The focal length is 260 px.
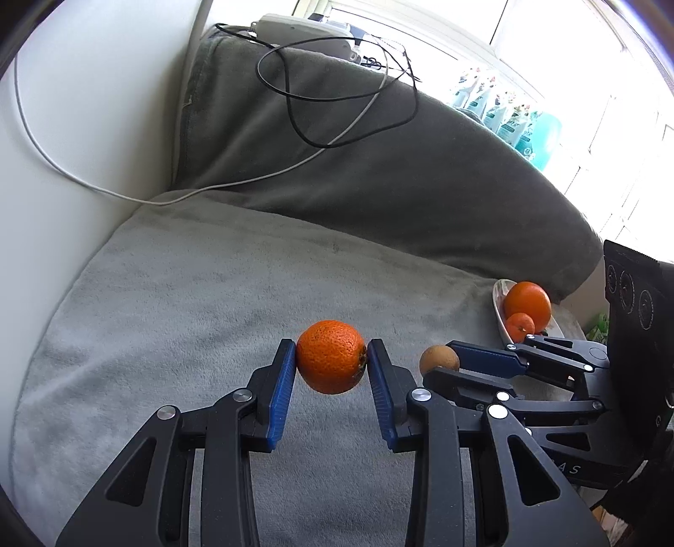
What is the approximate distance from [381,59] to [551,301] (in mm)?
877

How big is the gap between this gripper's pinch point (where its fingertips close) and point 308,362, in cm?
2.3

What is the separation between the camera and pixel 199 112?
21.8 cm

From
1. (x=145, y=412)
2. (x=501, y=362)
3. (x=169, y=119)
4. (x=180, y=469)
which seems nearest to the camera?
(x=180, y=469)

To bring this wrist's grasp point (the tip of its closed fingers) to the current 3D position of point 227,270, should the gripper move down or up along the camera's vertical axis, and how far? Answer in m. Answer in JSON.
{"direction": "up", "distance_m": 0.043}

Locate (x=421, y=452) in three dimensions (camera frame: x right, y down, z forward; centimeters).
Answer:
(2.7, 5.1, 6.2)

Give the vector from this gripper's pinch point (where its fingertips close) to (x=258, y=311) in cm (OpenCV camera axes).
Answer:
(-5.6, -1.1, 6.1)

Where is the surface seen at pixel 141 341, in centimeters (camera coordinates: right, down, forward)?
(-12.9, 4.2, 13.7)

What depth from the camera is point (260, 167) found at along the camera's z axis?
0.285 metres

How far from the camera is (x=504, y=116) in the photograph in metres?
0.518

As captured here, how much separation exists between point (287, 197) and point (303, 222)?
0.043m

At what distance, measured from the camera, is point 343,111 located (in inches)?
9.35

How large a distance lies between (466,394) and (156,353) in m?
0.189

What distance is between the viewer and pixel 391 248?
318 mm

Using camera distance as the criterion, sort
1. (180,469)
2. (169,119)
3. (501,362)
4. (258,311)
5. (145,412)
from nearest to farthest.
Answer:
(180,469)
(145,412)
(501,362)
(258,311)
(169,119)

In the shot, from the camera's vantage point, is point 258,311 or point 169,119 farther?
point 169,119

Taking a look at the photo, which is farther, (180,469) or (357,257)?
(357,257)

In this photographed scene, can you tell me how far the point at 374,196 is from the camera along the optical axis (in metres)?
0.303

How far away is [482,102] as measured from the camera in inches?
19.67

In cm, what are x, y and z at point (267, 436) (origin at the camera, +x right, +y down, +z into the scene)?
(-1.9, 4.6, 6.5)

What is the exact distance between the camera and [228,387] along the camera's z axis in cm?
14.2

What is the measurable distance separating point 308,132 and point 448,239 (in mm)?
244

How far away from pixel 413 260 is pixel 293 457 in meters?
0.262

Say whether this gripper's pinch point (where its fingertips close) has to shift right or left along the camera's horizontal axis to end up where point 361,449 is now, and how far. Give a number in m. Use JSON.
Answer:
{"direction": "right", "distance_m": 0.019}

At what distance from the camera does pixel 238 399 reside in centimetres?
7.4

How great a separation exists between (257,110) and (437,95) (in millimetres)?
616

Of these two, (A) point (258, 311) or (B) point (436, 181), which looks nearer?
(A) point (258, 311)
